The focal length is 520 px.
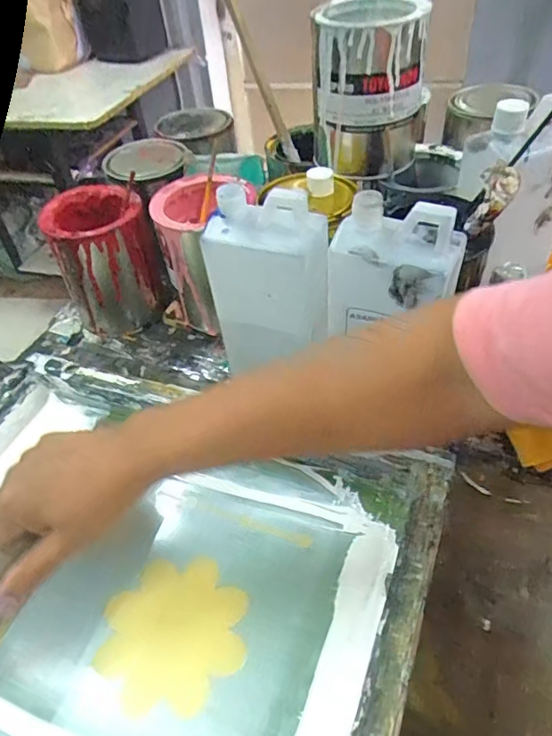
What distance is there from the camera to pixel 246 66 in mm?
1932

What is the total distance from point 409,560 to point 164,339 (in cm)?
38.1

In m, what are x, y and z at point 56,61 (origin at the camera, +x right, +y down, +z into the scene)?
(-0.646, -0.902, 1.523)

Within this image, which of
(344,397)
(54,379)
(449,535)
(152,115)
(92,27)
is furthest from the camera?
(152,115)

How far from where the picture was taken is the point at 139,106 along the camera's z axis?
1676 mm

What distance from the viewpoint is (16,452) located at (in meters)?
0.521

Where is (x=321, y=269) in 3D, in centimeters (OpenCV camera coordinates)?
(3.6, -7.8, 40.8)

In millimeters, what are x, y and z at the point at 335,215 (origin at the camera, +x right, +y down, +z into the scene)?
(56, -145, 491)

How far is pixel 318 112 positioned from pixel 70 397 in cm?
38.4

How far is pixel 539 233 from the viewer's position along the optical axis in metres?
0.525

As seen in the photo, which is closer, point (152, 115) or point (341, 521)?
point (341, 521)

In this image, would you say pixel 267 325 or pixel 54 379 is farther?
pixel 54 379

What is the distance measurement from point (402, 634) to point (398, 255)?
0.852 feet

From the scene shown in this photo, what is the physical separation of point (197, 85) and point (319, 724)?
1999 millimetres

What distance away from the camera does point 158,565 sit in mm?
421

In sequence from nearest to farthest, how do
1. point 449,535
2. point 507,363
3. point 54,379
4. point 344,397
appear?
point 507,363 < point 344,397 < point 449,535 < point 54,379

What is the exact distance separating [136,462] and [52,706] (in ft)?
0.608

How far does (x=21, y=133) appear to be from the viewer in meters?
1.319

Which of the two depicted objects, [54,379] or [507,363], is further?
[54,379]

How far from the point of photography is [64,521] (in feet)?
1.142

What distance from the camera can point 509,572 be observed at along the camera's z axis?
0.408 m

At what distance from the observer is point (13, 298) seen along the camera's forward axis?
192.4cm

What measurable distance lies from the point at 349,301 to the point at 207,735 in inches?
12.79
